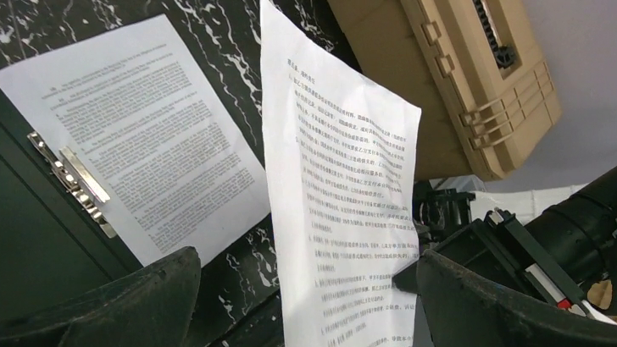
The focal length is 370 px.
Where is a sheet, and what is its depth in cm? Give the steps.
Pixel: (113, 95)
Opposite edges: (76, 44), (234, 241)
Apparent size = √((234 - 76)² + (241 - 44)²) = 253 px
Actual size ≈ 29.7 cm
Depth = focal length × actual size / apparent size = 370 × 29.7 / 253 = 43.4 cm
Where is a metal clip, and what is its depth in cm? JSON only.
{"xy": [69, 179], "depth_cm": 39.5}
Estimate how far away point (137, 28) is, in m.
0.454
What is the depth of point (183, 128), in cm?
47.3
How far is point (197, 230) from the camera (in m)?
0.471
